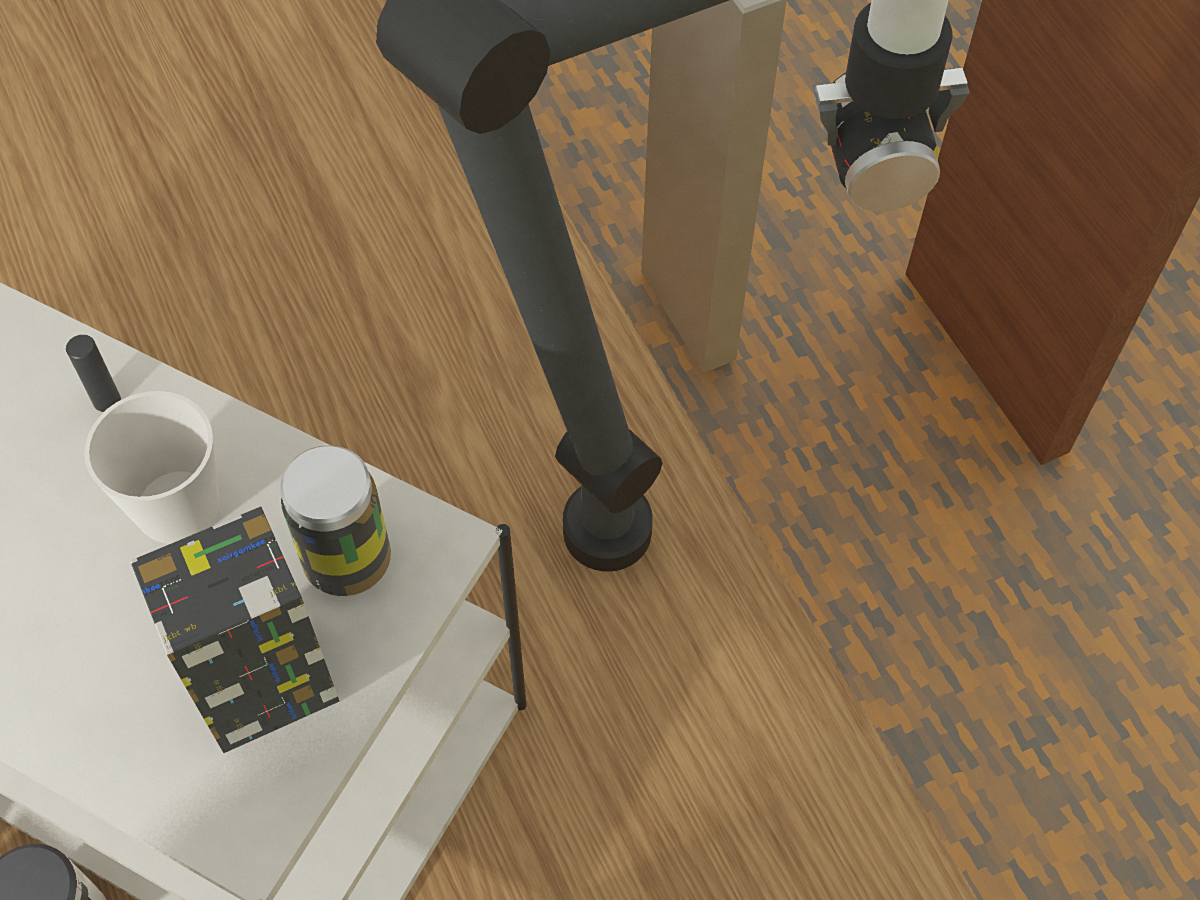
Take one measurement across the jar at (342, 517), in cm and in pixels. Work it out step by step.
True span ≈ 5.9 cm
Opposite edges: (291, 535), (380, 505)
Span in the image = √((380 - 291)² + (535 - 505)²) = 94 px
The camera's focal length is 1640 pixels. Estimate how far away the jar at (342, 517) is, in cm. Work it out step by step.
Distance from the camera = focal length · true span / span in the image = 1640 · 5.9 / 94 = 102.9 cm
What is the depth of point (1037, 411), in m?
2.498
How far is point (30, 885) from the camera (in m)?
1.249
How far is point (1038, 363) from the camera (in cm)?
243.7
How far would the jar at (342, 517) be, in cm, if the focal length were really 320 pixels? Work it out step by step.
Distance from the camera = focal length · true span / span in the image = 320 · 5.9 / 94 = 20.1 cm
